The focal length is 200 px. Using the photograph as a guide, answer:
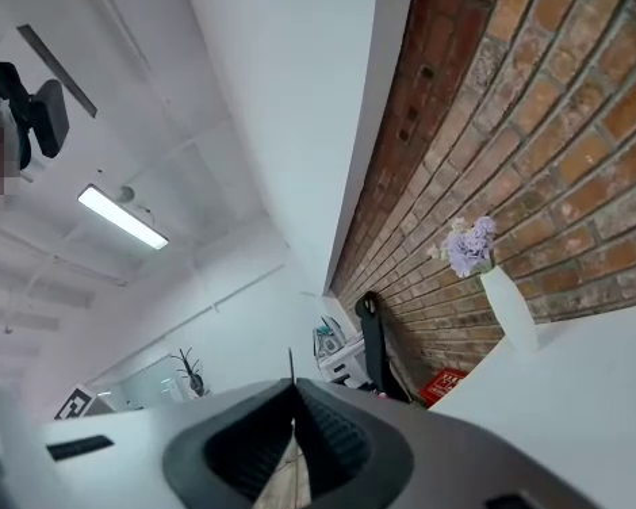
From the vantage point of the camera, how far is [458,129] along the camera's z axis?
0.42 metres

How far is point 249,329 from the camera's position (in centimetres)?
267.2

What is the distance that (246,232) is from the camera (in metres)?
3.32

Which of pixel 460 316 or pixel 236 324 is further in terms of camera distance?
pixel 236 324

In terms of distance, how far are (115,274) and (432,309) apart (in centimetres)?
435.2

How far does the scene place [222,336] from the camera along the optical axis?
261.3 centimetres

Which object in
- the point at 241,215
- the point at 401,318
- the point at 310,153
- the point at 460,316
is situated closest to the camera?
the point at 460,316

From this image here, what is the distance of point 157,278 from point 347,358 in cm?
333.2

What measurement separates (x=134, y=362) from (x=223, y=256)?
245.6cm

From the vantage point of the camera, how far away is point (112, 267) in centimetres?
246.2

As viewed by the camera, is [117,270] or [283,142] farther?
[117,270]

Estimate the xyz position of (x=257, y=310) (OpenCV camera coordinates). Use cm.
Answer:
(-87.0, 81.3, 279.6)

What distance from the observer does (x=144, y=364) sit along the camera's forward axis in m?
2.34

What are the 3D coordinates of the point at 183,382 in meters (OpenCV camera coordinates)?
(-2.009, 1.909, 2.311)

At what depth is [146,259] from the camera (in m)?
2.89

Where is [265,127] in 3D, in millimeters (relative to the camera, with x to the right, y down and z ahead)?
(-306, -802, 1168)

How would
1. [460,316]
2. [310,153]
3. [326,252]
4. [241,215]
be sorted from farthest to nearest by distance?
[241,215], [326,252], [310,153], [460,316]

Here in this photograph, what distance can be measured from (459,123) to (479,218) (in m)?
0.23

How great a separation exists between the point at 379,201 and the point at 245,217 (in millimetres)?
2864

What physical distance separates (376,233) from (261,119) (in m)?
0.97

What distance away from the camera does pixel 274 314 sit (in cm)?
278.2

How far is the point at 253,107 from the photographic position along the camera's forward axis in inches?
44.69

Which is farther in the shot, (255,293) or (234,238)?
(234,238)
